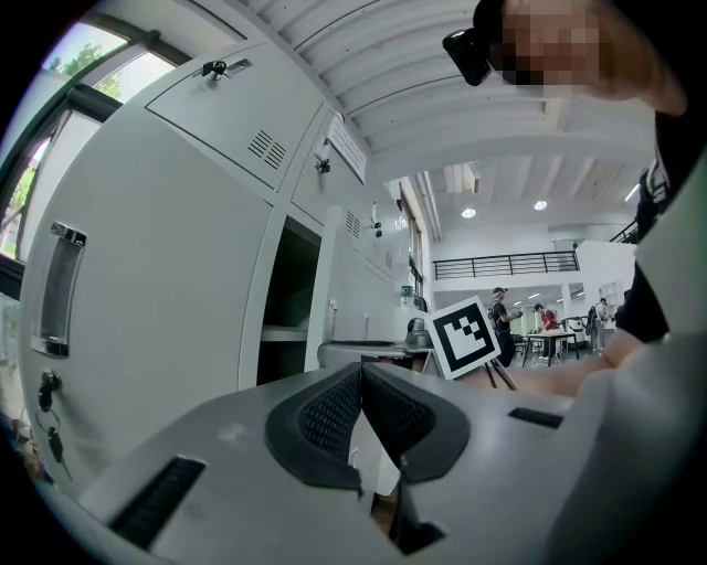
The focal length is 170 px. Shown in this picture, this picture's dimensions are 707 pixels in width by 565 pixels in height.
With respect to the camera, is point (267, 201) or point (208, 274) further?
point (267, 201)

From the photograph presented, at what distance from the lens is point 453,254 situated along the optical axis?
5857mm

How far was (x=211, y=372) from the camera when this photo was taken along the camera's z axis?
0.503ft

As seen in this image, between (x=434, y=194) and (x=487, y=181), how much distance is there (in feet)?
5.546

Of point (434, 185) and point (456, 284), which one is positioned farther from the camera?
point (456, 284)

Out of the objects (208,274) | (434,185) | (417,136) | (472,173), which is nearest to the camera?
(208,274)

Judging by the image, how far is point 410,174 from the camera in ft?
4.933

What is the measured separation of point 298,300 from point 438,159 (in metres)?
1.693

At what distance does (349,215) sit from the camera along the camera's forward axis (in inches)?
18.12

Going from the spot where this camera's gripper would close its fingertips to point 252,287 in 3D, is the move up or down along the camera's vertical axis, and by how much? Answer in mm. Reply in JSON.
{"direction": "up", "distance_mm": 46}

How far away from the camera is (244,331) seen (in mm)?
203

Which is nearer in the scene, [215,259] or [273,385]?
[273,385]

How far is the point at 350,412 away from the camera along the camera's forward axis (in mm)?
88

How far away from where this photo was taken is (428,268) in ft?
18.786

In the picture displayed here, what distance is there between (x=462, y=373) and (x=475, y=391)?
0.265ft

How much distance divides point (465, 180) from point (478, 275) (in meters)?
3.349

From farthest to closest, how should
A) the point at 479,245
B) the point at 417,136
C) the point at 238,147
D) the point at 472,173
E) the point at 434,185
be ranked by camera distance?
the point at 479,245
the point at 434,185
the point at 472,173
the point at 417,136
the point at 238,147

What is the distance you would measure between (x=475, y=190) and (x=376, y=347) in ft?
19.169

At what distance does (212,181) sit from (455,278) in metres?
6.863

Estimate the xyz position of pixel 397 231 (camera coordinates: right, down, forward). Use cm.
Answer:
(22.0, -27.3, 85.6)

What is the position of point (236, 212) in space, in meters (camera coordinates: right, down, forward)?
(-0.166, -0.098, 0.195)

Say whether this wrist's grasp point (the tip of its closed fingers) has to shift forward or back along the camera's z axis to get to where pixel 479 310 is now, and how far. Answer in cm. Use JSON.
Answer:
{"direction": "forward", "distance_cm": 3.2}

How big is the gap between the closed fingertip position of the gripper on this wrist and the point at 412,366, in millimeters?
78

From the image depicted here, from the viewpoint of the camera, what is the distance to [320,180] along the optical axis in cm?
35.8

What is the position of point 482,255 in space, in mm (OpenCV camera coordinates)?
(4672, -995, 5287)

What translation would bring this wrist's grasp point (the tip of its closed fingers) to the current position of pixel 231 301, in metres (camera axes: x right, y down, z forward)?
(-0.172, -0.028, 0.080)

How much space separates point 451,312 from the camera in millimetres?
146
